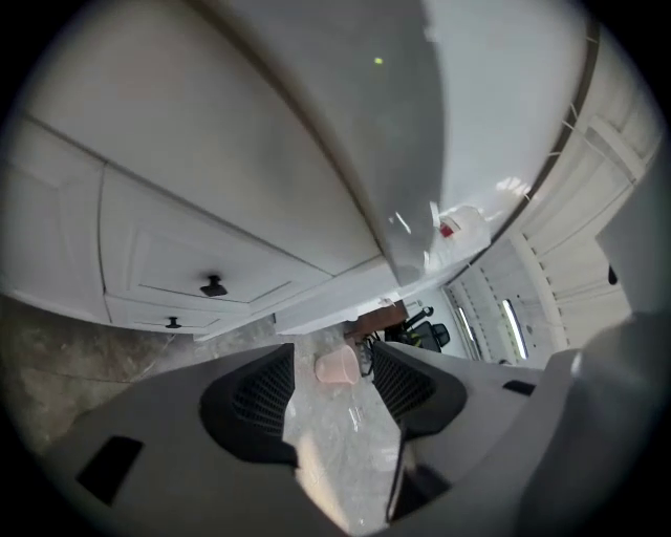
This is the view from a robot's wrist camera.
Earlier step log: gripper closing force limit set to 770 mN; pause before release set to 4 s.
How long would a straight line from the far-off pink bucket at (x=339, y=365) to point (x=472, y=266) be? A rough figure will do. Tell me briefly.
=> Best guess: 4327 mm.
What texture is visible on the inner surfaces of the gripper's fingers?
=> The inner surfaces have a ribbed, grid-like texture.
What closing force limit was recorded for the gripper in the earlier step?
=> The recorded closing force limit was 770 mN.
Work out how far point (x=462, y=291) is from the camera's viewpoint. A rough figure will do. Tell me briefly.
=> Somewhere near 4399 mm.
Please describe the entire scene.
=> A fisheye view shows a gripper with two black, textured fingers at the bottom, beside white panelled cabinets with dark knobs and a pale countertop. A pinkish container stands on the grey floor beyond the fingers, with a brown object and some black equipment behind it. On the right are a pale, ribbed wall or ceiling and bright strips of light.
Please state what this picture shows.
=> The picture shows a wide-angle view, past the two black fingers of a gripper, of an indoor space with white cabinetry, a grey floor and a pale bucket-like container.
